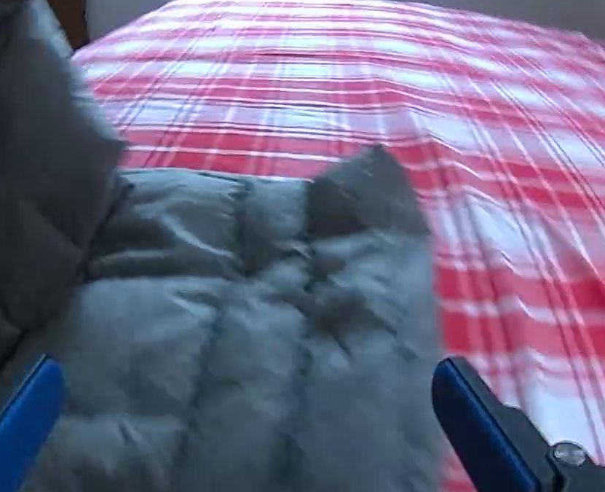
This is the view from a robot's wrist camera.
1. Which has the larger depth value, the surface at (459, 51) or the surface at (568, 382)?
surface at (459, 51)
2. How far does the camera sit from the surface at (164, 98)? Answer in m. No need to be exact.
0.50
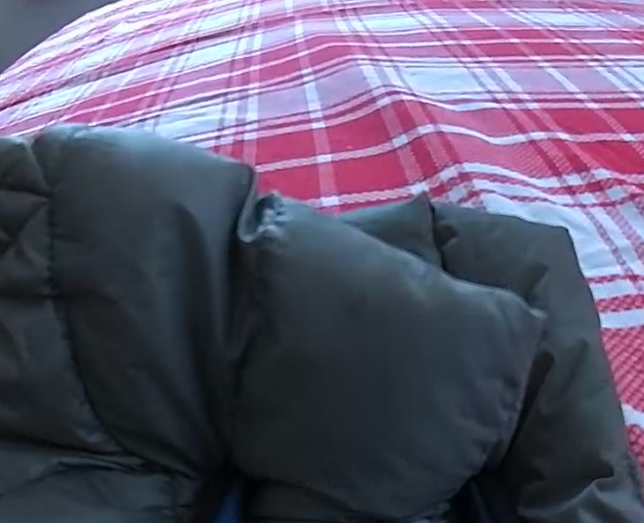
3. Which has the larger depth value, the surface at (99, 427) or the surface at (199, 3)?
surface at (199, 3)
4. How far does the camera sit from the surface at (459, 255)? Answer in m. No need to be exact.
0.13
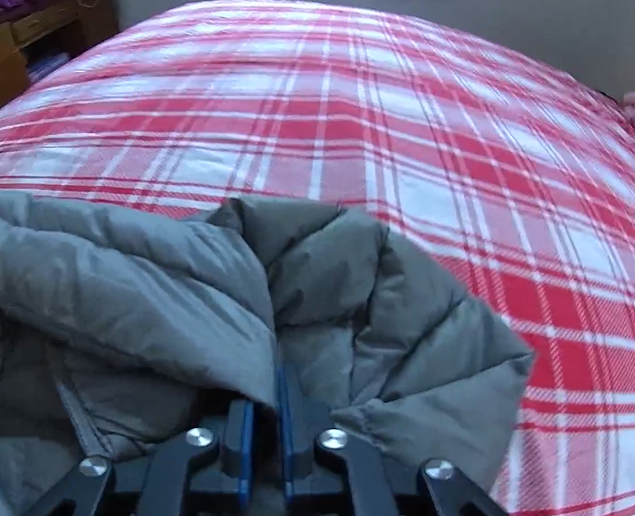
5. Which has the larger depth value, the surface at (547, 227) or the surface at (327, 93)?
surface at (327, 93)
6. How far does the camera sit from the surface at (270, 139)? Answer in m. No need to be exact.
0.26
